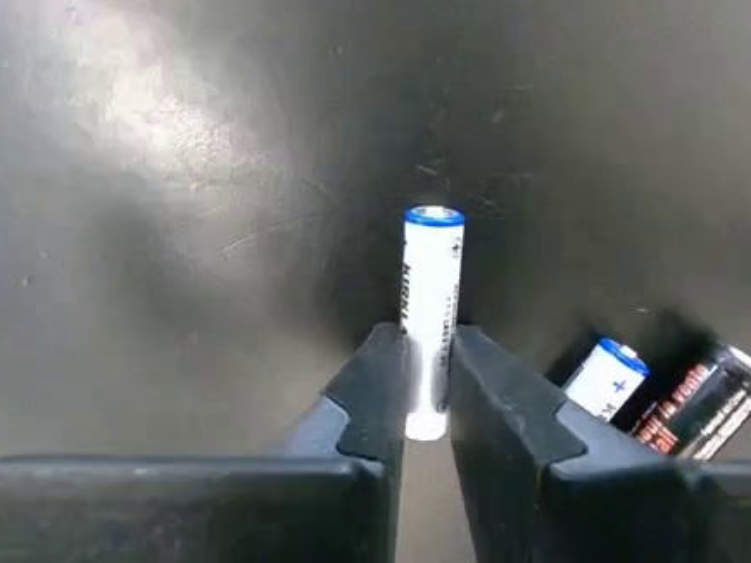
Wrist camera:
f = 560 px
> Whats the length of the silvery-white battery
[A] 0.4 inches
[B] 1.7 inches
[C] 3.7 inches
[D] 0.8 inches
B
